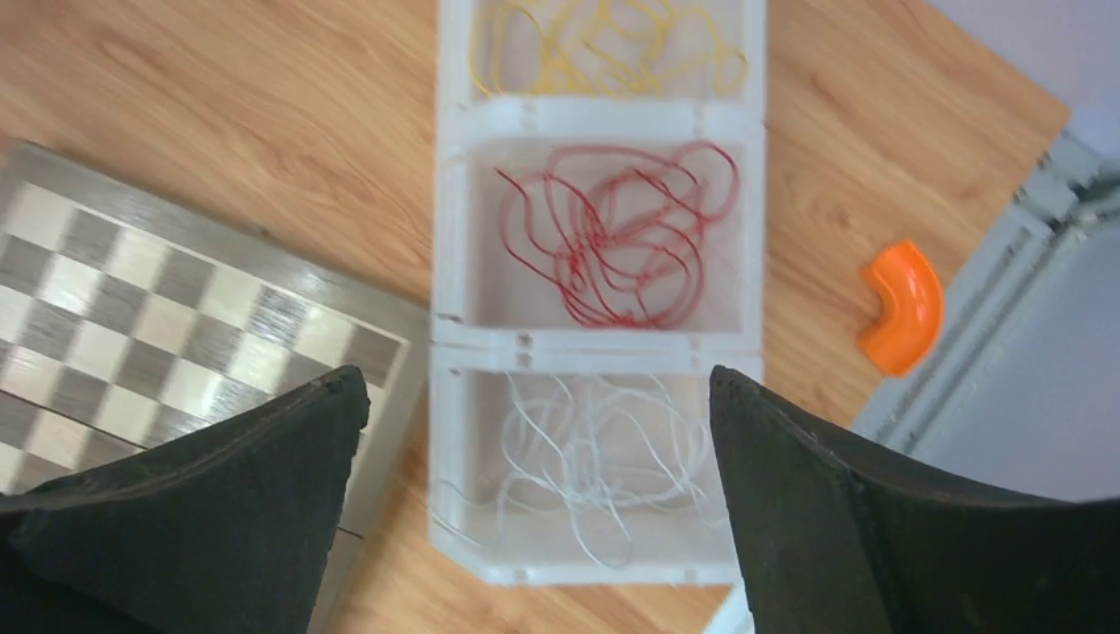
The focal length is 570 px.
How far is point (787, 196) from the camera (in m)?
0.374
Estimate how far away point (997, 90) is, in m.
0.377
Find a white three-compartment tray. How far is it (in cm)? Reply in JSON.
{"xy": [515, 349], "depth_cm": 29.1}
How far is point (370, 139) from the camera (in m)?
0.369
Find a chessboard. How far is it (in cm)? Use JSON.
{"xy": [173, 320], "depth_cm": 34.1}
